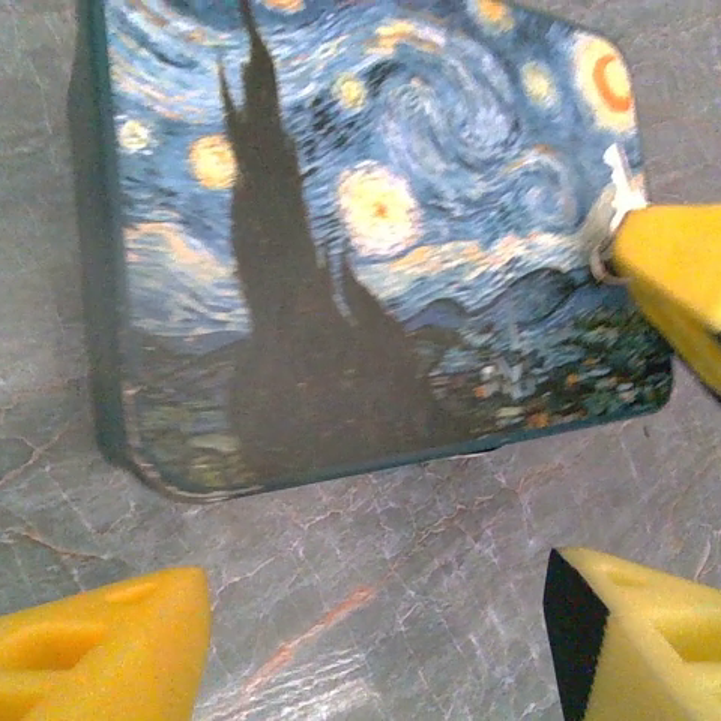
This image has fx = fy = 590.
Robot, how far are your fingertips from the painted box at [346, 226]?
8.0 cm, roughly.

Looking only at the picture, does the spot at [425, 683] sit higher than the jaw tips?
No.

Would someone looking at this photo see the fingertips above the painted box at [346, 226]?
No.

